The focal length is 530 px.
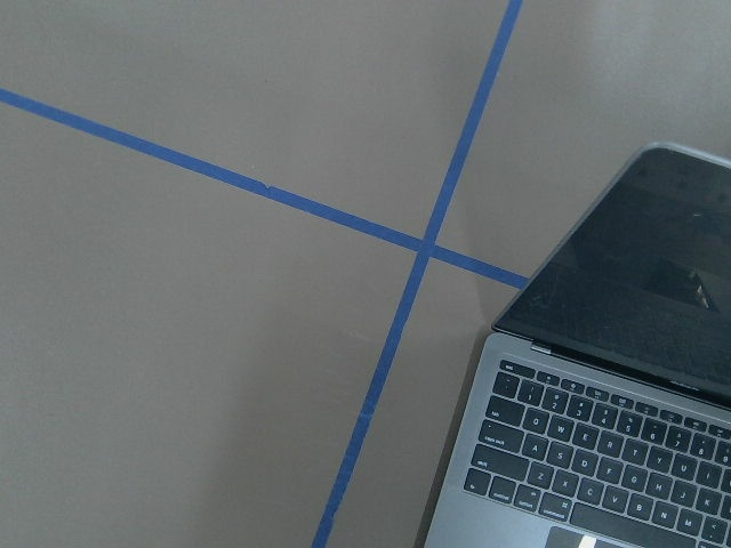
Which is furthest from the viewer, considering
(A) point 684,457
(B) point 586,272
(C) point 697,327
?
(A) point 684,457

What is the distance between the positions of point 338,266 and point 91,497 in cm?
26.0

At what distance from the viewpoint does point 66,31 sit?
42.2 centimetres

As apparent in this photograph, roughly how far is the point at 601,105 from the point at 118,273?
0.40 m

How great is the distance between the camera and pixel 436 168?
413 mm

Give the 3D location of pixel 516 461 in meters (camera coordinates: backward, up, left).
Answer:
(-0.394, -0.138, -0.113)

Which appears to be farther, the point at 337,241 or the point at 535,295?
the point at 337,241

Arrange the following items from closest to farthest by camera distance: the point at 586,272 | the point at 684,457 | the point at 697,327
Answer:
the point at 586,272 < the point at 697,327 < the point at 684,457

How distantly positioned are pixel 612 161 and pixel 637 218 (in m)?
0.17

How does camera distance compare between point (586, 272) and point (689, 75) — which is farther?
point (689, 75)

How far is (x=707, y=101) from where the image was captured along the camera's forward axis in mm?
412

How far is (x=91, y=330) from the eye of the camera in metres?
0.41

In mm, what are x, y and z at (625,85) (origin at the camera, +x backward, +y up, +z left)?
(-413, 150, -203)

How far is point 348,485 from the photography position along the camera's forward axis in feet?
1.33

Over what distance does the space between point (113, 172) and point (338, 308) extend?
0.680ft

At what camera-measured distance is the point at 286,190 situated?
0.41 m

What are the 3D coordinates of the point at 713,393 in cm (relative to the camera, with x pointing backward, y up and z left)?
(-40.2, -8.9, -26.5)

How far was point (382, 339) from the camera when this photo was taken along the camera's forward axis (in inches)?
16.09

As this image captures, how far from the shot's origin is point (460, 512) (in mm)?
394

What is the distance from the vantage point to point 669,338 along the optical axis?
0.35 m

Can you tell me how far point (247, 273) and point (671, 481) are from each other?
0.35m

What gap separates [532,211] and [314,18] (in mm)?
229
